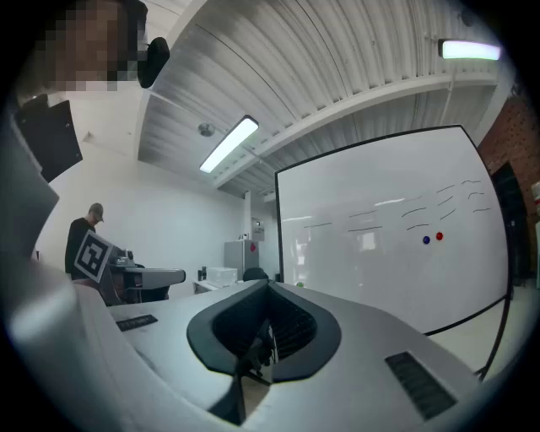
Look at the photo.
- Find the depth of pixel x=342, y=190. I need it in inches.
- Around 21.4 inches.
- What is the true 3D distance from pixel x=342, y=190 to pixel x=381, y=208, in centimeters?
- That's roughly 19.0 centimeters.
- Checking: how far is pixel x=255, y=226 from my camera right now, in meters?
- The camera is 3.441 meters from pixel x=255, y=226.
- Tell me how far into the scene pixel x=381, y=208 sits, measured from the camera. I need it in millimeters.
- Close to 435 millimeters.
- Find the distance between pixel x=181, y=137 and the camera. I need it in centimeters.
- Its depth is about 167.4 centimeters.
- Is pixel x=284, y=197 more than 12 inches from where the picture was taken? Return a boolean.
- True
